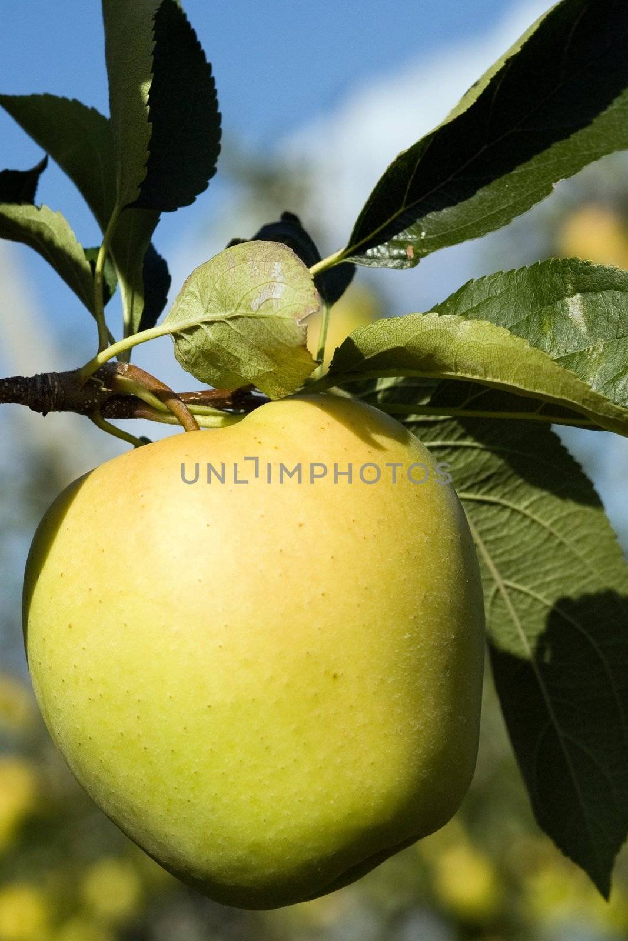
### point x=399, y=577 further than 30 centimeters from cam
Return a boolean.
False

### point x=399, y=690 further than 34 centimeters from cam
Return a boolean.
False

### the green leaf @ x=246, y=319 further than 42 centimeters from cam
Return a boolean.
False

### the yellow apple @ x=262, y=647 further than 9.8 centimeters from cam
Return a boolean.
True

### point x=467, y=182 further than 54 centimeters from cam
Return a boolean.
False

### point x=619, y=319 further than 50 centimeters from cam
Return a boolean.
False

